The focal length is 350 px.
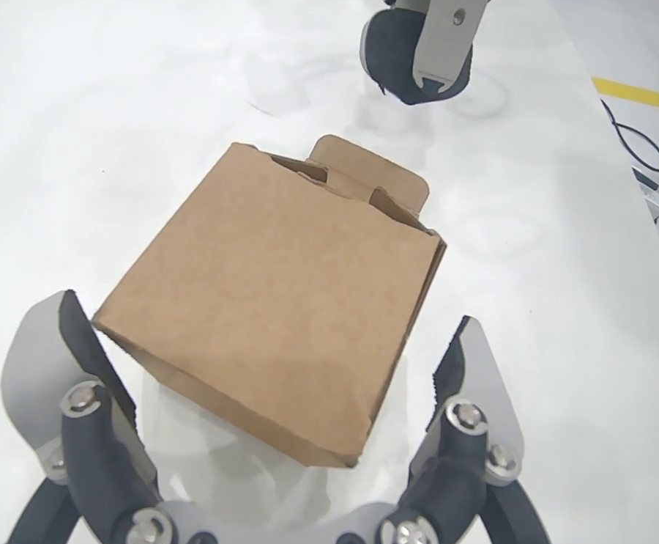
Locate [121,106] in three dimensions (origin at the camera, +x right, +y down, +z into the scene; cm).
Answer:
(-14.3, -11.5, 23.1)

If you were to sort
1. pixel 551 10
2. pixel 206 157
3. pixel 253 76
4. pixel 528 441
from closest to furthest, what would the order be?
pixel 528 441 < pixel 206 157 < pixel 253 76 < pixel 551 10

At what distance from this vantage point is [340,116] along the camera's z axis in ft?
0.872

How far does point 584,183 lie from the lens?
284mm

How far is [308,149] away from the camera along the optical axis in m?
0.243

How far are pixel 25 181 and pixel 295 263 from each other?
0.199 m

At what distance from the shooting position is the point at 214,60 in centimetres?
27.0

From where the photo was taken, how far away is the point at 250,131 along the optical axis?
0.241 m

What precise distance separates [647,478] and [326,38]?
0.369 meters

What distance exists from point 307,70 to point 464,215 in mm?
166

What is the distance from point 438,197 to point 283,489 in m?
0.199

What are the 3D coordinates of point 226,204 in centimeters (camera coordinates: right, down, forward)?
(-3.3, -2.2, 11.2)

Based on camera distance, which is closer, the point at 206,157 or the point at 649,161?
the point at 206,157

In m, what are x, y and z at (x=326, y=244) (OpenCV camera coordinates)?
(-0.001, -0.009, 0.113)

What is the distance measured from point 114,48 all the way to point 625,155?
0.421 meters

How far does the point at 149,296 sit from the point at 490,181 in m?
0.247

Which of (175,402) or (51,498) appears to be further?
(175,402)

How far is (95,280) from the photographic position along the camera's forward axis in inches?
6.67

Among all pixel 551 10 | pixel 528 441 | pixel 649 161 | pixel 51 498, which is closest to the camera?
pixel 51 498

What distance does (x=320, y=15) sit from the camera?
32.4 centimetres

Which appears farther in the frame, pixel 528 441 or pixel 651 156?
pixel 651 156

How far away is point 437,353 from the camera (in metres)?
0.191

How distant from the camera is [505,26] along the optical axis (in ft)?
1.253
